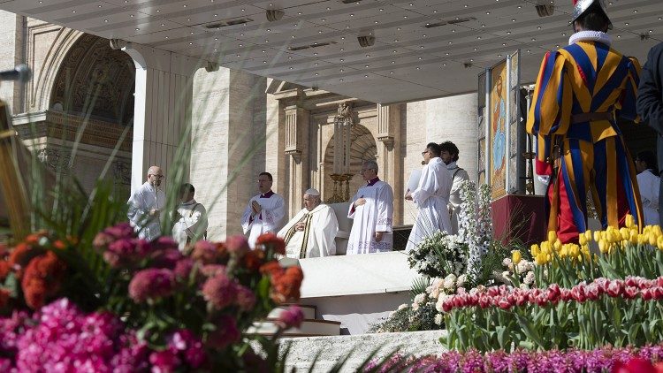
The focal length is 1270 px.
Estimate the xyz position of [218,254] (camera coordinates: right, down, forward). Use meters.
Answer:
(-0.29, 0.17, 3.28)

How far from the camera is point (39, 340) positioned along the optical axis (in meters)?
3.01

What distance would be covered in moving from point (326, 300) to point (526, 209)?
2213mm

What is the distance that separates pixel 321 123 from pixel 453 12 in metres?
12.8

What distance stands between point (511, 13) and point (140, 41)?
5.35m

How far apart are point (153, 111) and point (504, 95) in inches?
292

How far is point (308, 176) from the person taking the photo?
28.9 metres

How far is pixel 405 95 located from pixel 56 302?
60.8 ft

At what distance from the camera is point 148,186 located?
637 inches

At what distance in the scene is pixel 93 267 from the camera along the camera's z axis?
3170 millimetres

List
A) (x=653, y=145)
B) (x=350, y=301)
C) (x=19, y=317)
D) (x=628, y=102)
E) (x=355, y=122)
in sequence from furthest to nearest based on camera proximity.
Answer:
(x=355, y=122) > (x=653, y=145) > (x=350, y=301) > (x=628, y=102) > (x=19, y=317)

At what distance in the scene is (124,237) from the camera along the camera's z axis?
3139 mm

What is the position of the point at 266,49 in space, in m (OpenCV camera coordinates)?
(-0.95, -2.00, 18.59)

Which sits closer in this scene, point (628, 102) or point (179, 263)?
point (179, 263)

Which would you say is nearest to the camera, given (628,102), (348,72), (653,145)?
(628,102)

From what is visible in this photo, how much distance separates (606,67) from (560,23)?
8443mm

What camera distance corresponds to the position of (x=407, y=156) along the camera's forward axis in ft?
88.7

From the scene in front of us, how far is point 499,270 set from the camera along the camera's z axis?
9.80 metres

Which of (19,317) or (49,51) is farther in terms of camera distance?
(49,51)

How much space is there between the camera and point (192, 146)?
328 cm

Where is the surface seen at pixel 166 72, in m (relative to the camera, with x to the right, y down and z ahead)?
(-2.44, -1.68, 18.80)

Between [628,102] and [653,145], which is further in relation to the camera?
[653,145]

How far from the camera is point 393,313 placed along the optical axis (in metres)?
10.5
